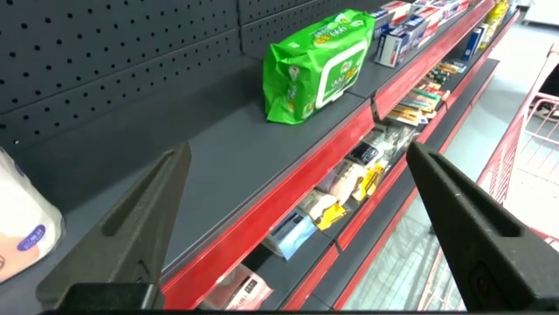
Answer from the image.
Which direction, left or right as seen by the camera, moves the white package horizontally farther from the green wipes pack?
left
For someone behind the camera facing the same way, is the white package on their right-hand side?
no
